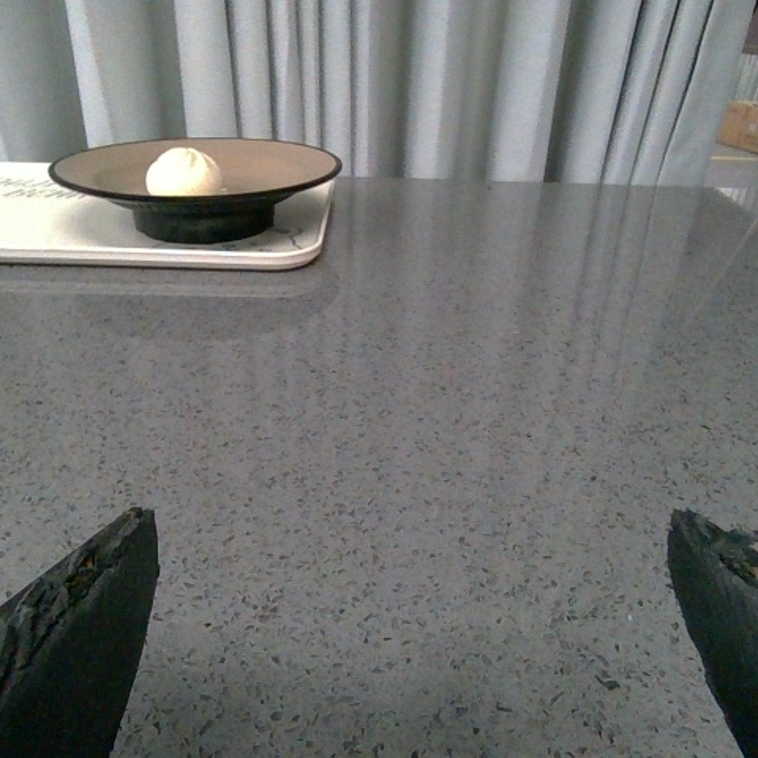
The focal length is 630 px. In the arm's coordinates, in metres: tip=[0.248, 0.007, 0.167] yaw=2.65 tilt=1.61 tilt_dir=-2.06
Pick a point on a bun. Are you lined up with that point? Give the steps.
Bun: at (183, 171)
Where the gripper would land if lowered vertically: below the picture
Gap right in the picture ≈ -0.131 m
Gap up in the picture ≈ 0.406 m
Picture right, in the arm's axes = (cos(yaw), sin(yaw)) = (cos(2.65), sin(2.65)) = (-0.882, 0.472)
Picture up, in the arm's axes = (-sin(yaw), cos(yaw)) = (-0.472, -0.882)
Move = gap right × picture right + gap up × picture up = -0.131 × (-0.882, 0.472) + 0.406 × (-0.472, -0.882) = (-0.076, -0.420) m
New position = tip + move = (0.248, 0.007) + (-0.076, -0.420) = (0.172, -0.413) m
Distance to move = √((-0.076)² + (-0.420)²) = 0.427 m
Lined up (within 0.02 m)? 0.427 ≥ 0.02, so no
